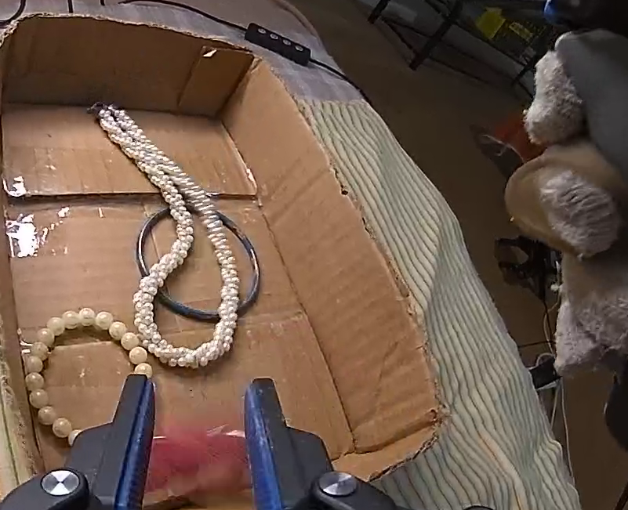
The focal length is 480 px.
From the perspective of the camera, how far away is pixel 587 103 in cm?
10.4

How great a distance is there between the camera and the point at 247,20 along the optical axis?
482mm

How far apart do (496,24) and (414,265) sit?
6.456 feet

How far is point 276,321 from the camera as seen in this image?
0.848 feet

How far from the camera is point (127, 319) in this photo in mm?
209

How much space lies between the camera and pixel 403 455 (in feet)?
0.60

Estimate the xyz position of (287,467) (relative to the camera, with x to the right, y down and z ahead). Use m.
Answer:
(-0.003, 0.039, 0.083)

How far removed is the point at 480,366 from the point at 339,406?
157 mm

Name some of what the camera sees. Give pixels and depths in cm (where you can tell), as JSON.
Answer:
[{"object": "blurred red watch", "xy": [196, 465]}, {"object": "white pearl necklace", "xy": [188, 244]}, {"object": "dark bangle", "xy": [252, 256]}, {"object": "cream bead bracelet", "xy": [47, 370]}, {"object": "open cardboard box", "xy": [361, 275], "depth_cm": 25.1}]

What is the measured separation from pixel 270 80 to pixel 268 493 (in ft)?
0.88

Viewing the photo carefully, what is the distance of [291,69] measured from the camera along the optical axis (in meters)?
0.46

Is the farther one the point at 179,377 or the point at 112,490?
the point at 179,377

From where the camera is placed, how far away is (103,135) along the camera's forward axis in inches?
10.26

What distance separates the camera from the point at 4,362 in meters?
0.12

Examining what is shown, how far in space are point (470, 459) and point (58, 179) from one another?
11.89 inches

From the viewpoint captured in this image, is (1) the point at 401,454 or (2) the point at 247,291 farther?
(2) the point at 247,291

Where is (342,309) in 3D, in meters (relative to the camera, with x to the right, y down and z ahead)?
(0.015, 0.029, 0.258)

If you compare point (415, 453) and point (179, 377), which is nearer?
point (415, 453)
